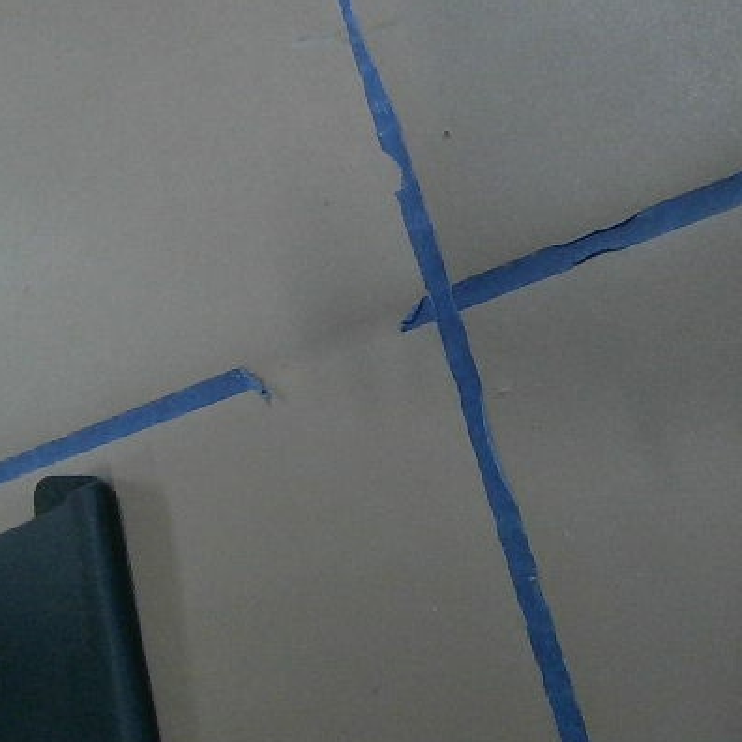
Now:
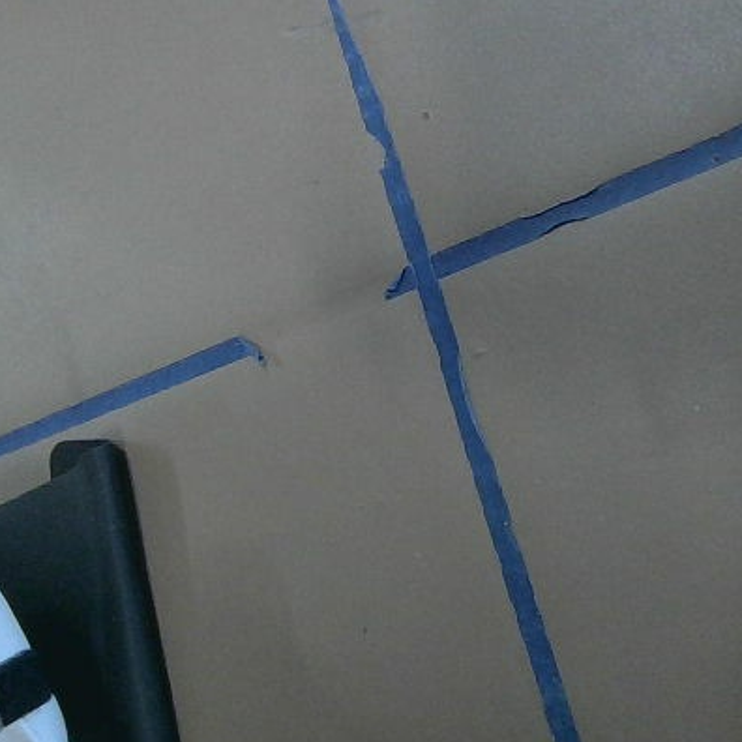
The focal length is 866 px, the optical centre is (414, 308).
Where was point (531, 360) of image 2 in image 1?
[560, 401]
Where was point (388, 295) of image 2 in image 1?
[404, 326]
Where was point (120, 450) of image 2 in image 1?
[110, 488]
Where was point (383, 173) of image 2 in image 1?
[399, 195]
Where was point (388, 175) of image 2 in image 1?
[405, 197]
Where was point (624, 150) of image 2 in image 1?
[665, 175]
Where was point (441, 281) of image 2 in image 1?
[461, 314]
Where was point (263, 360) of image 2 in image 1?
[266, 394]
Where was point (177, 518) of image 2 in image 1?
[170, 562]
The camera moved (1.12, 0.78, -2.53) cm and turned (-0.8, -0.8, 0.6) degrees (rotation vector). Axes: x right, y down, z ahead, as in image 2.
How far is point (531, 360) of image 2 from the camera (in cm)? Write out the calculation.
Same point in image 1: (560, 401)
Lens distortion: small
Without the rotation = (560, 401) rotated by (0.8, 0.8, -0.6) degrees = (573, 387)
Disparity in x = 573 - 531 = 42 px
Pixels from centre = 573 - 414 = 159 px
Depth = (focal length * move right - pixels from centre * move ahead) / disparity = (866 * 1.12 - 159 * (-2.53)) / 42 = (969.92 - (-402.27)) / 42 = 1372.19 / 42 = 32.7 cm
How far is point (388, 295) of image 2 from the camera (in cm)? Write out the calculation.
Same point in image 1: (404, 326)
Lens distortion: small
Without the rotation = (404, 326) rotated by (0.8, 0.8, -0.6) degrees = (416, 314)
Disparity in x = 416 - 388 = 28 px
Pixels from centre = 416 - 414 = 2 px
Depth = (focal length * move right - pixels from centre * move ahead) / disparity = (866 * 1.12 - 2 * (-2.53)) / 28 = (969.92 - (-5.06)) / 28 = 974.98 / 28 = 34.8 cm
